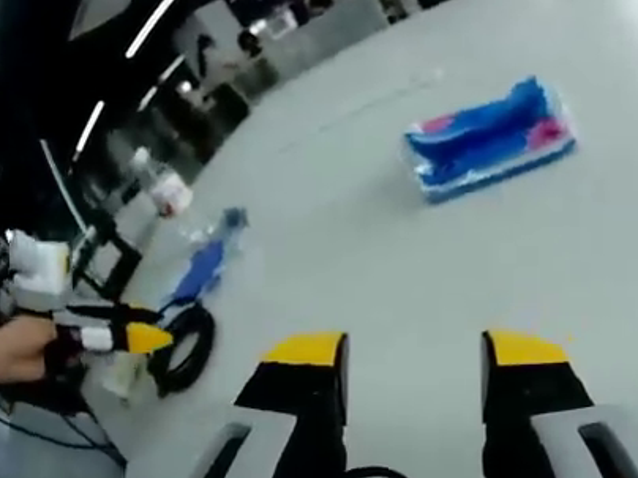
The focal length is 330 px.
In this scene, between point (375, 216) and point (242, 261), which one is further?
point (242, 261)

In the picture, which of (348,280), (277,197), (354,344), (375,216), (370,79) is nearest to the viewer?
(354,344)

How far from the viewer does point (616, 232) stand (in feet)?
0.431

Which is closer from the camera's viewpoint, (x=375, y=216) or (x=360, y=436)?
(x=360, y=436)

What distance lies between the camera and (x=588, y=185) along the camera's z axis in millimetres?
161

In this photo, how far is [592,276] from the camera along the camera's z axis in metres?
0.131

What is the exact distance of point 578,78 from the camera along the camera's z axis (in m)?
0.219

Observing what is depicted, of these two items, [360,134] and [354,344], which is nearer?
[354,344]

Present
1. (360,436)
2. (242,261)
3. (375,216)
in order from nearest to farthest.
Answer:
1. (360,436)
2. (375,216)
3. (242,261)

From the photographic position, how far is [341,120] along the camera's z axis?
0.506 meters

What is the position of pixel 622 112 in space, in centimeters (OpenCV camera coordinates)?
(23.0, -9.1, 16.4)

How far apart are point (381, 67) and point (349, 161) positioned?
333mm

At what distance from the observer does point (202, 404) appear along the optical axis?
0.273 meters

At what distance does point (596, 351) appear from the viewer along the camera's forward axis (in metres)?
0.110

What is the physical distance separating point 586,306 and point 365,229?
19.0 cm

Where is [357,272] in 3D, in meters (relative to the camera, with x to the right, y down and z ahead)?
(0.029, 0.026, 0.258)

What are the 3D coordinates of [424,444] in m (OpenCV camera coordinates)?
(0.044, 0.108, 0.143)

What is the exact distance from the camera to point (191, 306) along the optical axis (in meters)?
0.377

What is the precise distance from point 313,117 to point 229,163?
275mm

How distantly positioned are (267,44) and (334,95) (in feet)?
7.234

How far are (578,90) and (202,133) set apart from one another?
15.673 feet

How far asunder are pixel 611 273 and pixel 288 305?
24.1cm

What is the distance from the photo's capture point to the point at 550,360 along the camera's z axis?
0.067m
